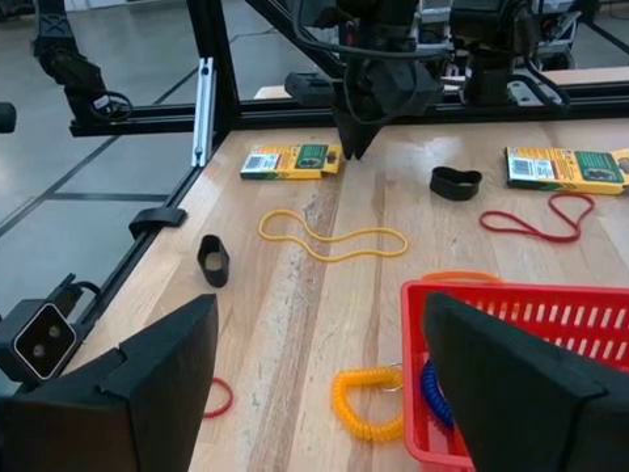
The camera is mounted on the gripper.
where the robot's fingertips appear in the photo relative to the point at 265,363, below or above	above
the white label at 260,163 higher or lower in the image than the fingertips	higher
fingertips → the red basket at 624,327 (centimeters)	24.3
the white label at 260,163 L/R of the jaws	left
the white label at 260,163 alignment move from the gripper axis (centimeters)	3.5 left; 4.4 down
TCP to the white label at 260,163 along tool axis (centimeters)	43.3
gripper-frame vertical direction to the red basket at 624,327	down
